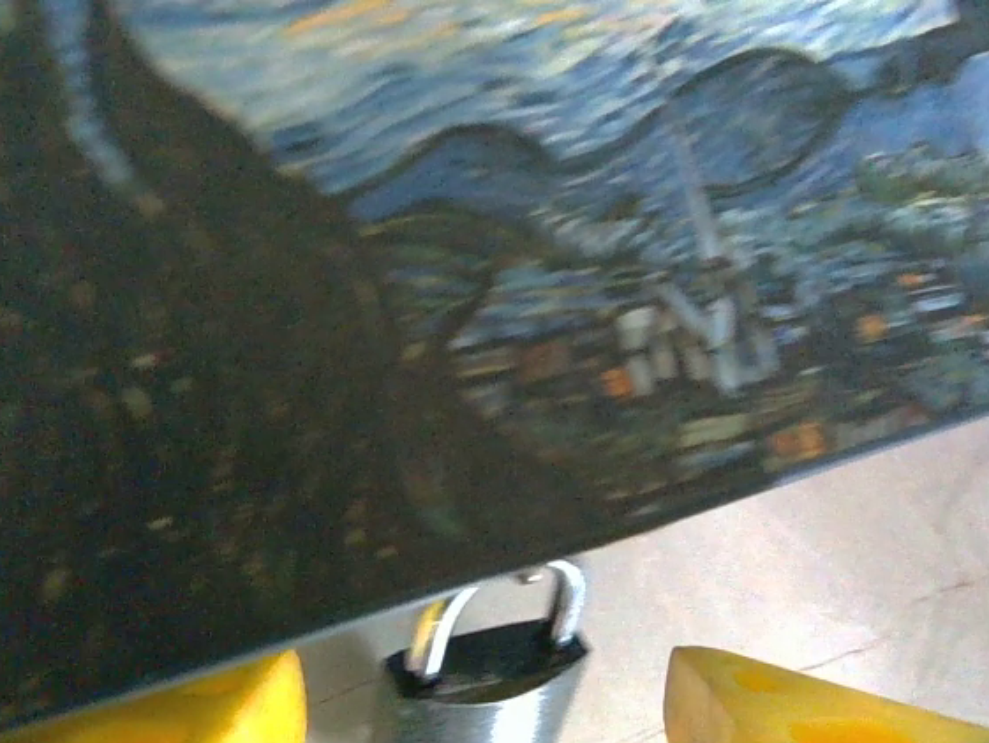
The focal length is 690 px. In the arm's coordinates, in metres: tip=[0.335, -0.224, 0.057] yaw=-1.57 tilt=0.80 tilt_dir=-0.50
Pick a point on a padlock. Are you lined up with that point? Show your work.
Padlock: at (462, 720)
Spot straight below the gripper: (462, 681)
Error right in the picture ≈ 0.001 m
Error up in the picture ≈ -0.006 m
Picture right, in the arm's axes = (cos(yaw), sin(yaw)) = (cos(-1.57), sin(-1.57)) = (0.001, -1.000)
Picture up, in the arm's axes = (-sin(yaw), cos(yaw)) = (1.000, 0.001)
Move = error right × picture right + error up × picture up = 0.001 × (0.001, -1.000) + (-0.006) × (1.000, 0.001) = (-0.006, -0.001) m
Target = tip + move = (0.335, -0.224) + (-0.006, -0.001) = (0.329, -0.225) m
Distance to move = √((-0.006)² + (-0.001)²) = 0.006 m
Lined up (within 0.02 m)? 0.006 < 0.02, so yes
